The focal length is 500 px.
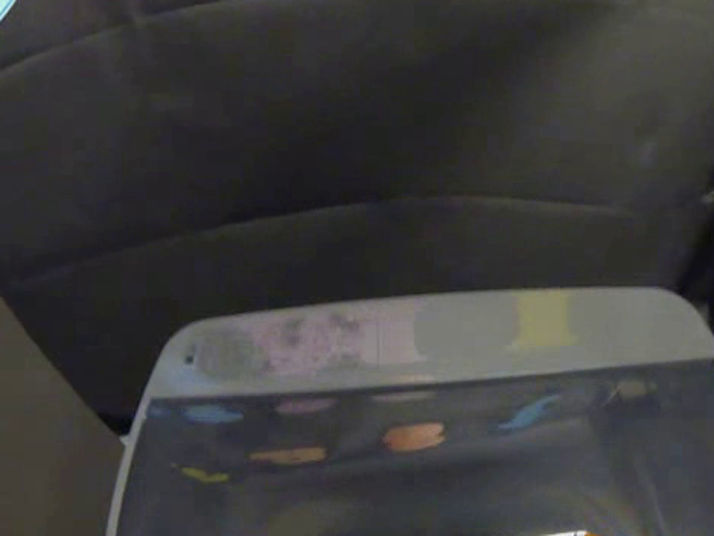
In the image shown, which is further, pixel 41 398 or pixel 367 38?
pixel 367 38

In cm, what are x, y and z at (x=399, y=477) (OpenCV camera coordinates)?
(1.9, 12.3, 23.6)

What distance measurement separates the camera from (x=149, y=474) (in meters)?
0.27

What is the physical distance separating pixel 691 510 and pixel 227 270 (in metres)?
0.67

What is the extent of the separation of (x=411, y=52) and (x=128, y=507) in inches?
23.08

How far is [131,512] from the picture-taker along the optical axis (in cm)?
24.2

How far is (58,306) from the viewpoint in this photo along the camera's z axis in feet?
2.44

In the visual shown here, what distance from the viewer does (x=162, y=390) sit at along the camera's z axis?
0.32 m

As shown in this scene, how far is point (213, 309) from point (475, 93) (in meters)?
0.53

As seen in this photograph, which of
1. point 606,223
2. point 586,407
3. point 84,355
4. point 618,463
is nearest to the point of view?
point 618,463

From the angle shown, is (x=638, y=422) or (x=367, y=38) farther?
(x=367, y=38)

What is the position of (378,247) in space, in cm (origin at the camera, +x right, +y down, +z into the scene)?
(3.0, -3.5, 72.4)

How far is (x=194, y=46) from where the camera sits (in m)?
0.53

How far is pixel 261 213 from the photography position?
2.237 ft

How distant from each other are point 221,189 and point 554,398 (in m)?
0.54

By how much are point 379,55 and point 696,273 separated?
702mm

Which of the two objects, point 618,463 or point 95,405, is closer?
point 618,463

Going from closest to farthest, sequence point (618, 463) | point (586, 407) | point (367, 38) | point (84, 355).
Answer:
point (618, 463), point (586, 407), point (367, 38), point (84, 355)

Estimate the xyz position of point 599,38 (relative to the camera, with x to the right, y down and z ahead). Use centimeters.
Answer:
(28.6, -36.0, 53.0)

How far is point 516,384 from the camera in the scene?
26.4cm

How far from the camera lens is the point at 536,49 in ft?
1.80

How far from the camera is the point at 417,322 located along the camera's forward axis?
0.31 metres

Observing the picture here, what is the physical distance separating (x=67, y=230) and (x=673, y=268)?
1009 millimetres
